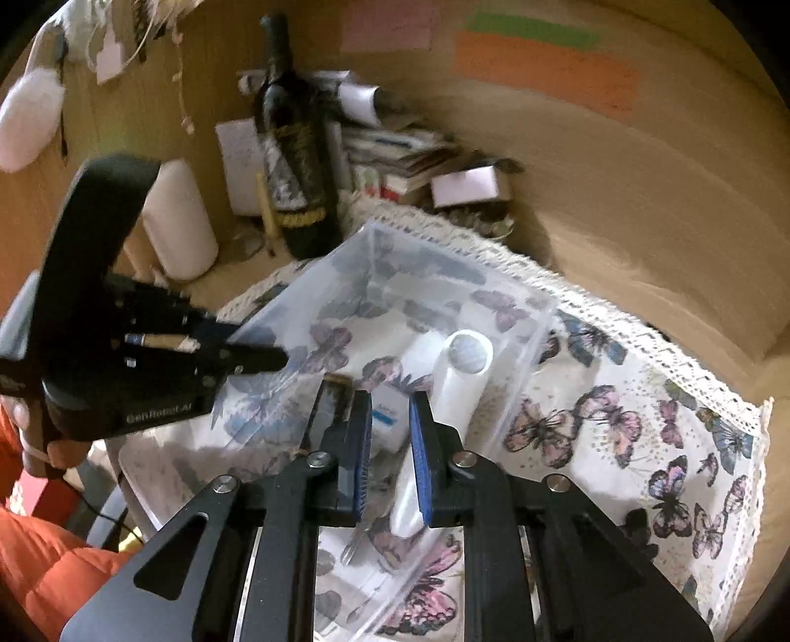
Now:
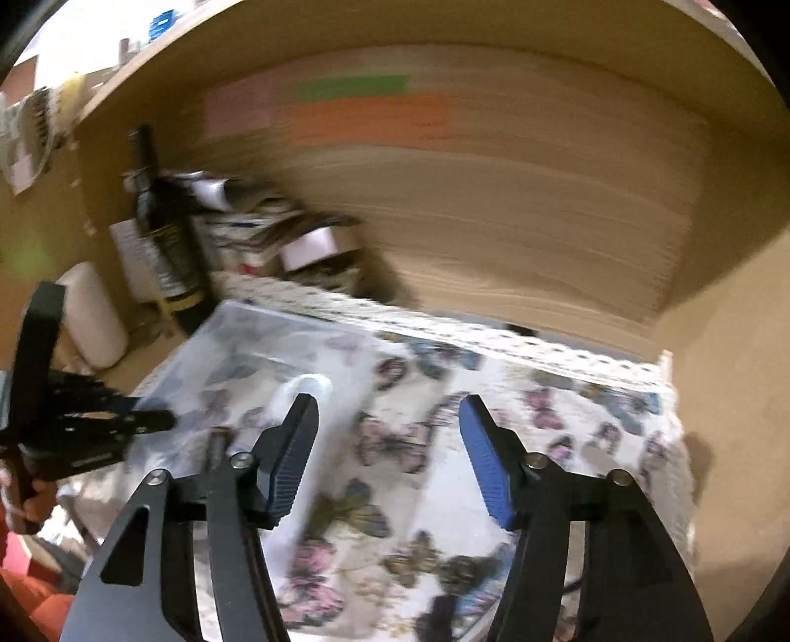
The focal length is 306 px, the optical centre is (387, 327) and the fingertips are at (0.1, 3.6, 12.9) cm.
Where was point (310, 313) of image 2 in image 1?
[458, 258]
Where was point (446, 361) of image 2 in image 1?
[595, 347]
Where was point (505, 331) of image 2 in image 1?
[651, 330]
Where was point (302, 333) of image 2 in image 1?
[446, 279]
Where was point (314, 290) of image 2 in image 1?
[467, 233]
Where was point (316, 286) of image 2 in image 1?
[468, 229]
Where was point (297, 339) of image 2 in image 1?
[439, 285]
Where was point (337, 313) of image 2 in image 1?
[490, 265]
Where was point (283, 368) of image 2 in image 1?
[421, 315]
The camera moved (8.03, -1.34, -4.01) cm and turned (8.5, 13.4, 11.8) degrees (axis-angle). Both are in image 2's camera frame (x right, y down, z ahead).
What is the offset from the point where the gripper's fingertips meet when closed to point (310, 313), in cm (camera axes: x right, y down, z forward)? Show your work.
In image 1: (458, 258)
Lens distortion: small
With the camera's turn undone = (458, 258) rotated by (-8.5, -13.4, -11.8) degrees = (375, 300)
Parallax in x = 375 - 310 = 65 px
Pixels from centre = 375 - 387 = -12 px
Depth = (focal length * move right - pixels from centre * move ahead) / parallax = (306 * 8.03 - (-12) * (-4.01)) / 65 = (2457.18 - 48.12) / 65 = 2409.06 / 65 = 37.1 cm
Right of the camera ~ -9.6 cm
Down from the camera ~ -1.8 cm
From the fingertips = (right, down, depth) - fingertips = (-9.6, -1.8, 37.1) - (0.1, 3.6, 12.9) = (-9.7, -5.4, 24.2) cm
Would the fingertips close on that exact spot? no
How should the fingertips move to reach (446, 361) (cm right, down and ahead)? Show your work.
In image 1: (595, 347)
Lens distortion: too large to triangulate
Estimated depth ~ 32.5 cm
Right of the camera = (x - centre x) * depth / focal length = (446 - 387) * 32.5 / 306 = 6.3 cm
Down from the camera = (y - centre y) * depth / focal length = (361 - 327) * 32.5 / 306 = 3.6 cm
From the fingertips = (right, down, depth) - fingertips = (6.3, 3.6, 32.5) - (0.1, 3.6, 12.9) = (6.2, 0.0, 19.6) cm
Would the fingertips close on that exact spot? no
